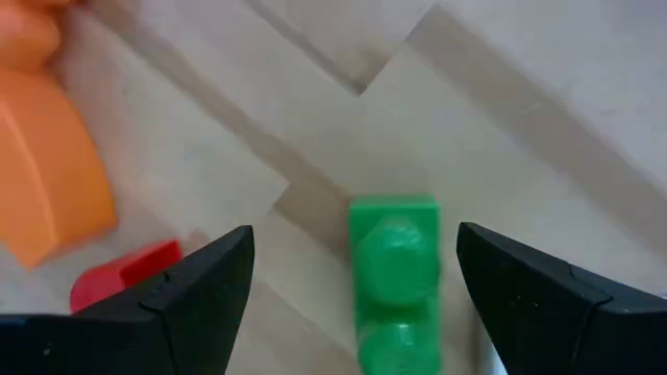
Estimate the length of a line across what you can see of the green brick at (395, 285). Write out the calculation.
True size ≈ 2.8 cm
Edges: (354, 285), (440, 285)
Size in pixels = 440 - 354 = 86 px
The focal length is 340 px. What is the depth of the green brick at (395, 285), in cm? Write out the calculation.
Distance = focal length * true size / size in pixels = 340 * 2.8 / 86 = 11.1 cm
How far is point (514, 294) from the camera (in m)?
0.08
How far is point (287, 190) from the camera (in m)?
0.14
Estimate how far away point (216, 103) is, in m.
0.14
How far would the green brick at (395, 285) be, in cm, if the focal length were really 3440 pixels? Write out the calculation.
Distance = focal length * true size / size in pixels = 3440 * 2.8 / 86 = 112.0 cm
